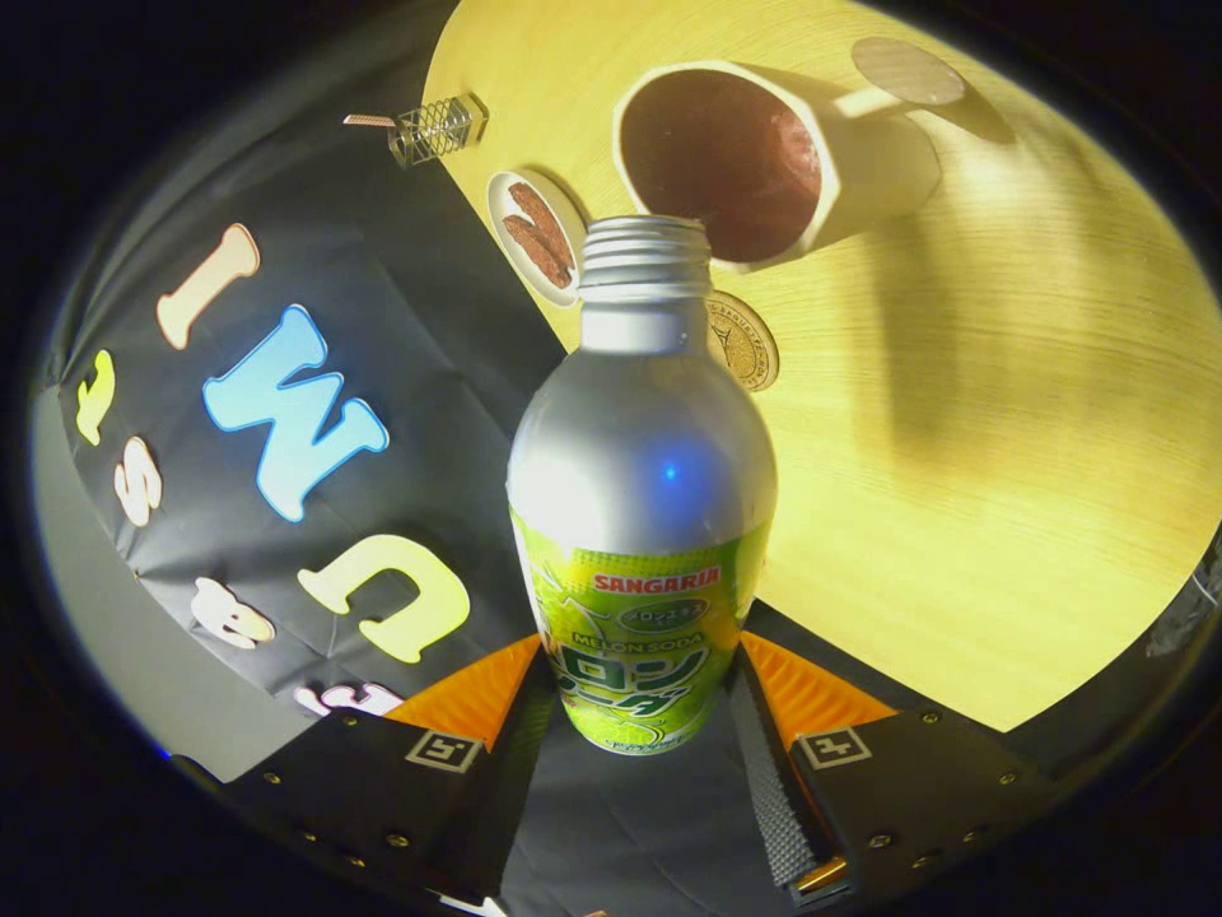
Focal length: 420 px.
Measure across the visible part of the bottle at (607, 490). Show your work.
Actual span ≈ 5.8 cm
Edges: (511, 507), (774, 461)
Apparent span = √((774 - 511)² + (507 - 461)²) = 267 px
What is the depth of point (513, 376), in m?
0.678
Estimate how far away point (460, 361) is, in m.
0.638
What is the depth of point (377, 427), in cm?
61.2
